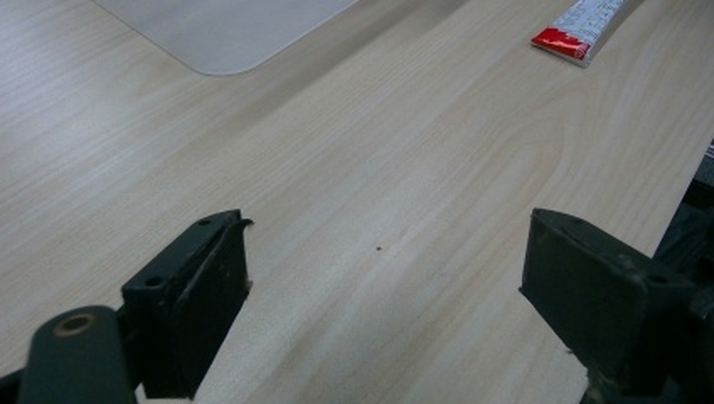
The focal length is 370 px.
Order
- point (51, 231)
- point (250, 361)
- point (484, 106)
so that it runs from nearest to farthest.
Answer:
1. point (250, 361)
2. point (51, 231)
3. point (484, 106)

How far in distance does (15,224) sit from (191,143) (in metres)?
0.078

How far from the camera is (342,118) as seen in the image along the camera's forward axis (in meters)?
0.189

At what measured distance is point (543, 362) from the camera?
12.6cm

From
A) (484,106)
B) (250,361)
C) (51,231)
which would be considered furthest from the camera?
(484,106)

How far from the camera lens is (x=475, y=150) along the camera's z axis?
0.581ft

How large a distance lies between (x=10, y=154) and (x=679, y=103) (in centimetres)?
34.1

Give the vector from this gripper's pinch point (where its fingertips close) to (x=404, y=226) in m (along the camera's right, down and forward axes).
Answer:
(0.011, 0.003, 0.042)

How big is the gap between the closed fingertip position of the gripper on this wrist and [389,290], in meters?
0.038

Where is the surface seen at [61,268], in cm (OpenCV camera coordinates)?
(-11.8, 2.6, 14.4)

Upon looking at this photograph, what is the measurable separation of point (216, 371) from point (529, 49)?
0.766 feet

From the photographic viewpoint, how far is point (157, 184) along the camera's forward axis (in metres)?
0.167

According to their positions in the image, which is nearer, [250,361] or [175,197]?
[250,361]

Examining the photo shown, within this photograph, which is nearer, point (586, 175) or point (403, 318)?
point (403, 318)

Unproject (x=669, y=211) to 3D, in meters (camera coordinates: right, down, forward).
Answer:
(0.137, 0.004, 0.159)

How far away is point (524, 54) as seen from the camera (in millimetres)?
216

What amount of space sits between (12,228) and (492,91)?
0.773 feet

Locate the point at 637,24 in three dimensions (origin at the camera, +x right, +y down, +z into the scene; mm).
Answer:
(178, -113, 231)

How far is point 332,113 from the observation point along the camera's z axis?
0.191m

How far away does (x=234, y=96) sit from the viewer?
0.197m

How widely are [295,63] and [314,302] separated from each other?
0.141 m

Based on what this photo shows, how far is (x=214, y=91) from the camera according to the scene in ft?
0.654

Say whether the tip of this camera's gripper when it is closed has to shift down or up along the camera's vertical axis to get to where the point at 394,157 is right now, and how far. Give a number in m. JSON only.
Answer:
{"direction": "up", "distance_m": 0.029}

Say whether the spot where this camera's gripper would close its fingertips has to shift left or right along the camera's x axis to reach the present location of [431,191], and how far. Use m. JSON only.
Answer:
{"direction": "right", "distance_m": 0.024}

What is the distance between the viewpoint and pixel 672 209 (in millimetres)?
159

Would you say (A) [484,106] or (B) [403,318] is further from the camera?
(A) [484,106]
